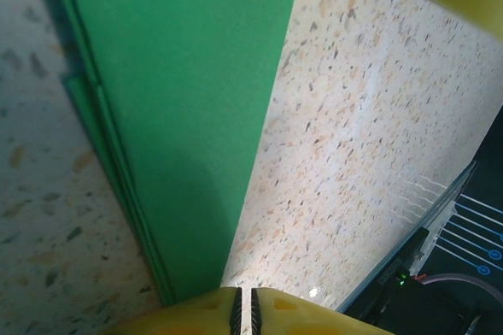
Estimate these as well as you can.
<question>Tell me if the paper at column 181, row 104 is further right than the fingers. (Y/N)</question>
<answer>N.</answer>
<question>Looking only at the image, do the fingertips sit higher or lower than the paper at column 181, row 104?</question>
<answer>Lower.</answer>
